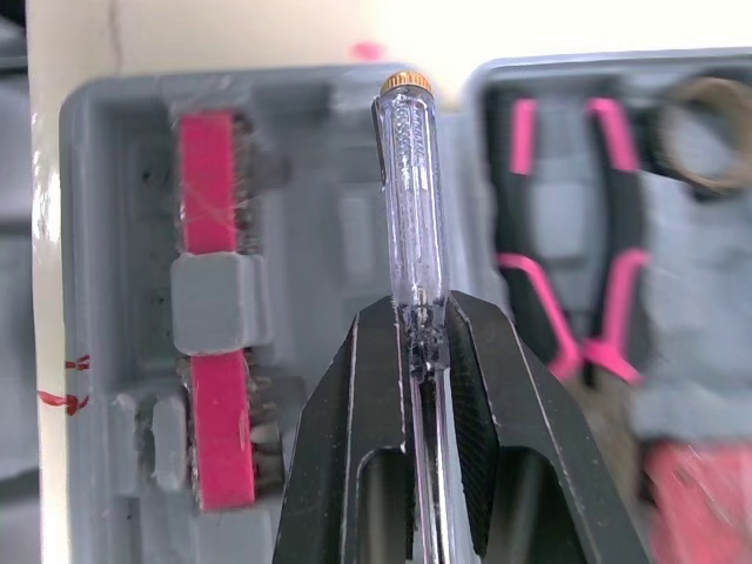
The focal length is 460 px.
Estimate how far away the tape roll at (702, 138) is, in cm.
15.6
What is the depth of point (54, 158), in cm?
15.3
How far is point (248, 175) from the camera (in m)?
0.144
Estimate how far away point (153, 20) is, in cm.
15.8
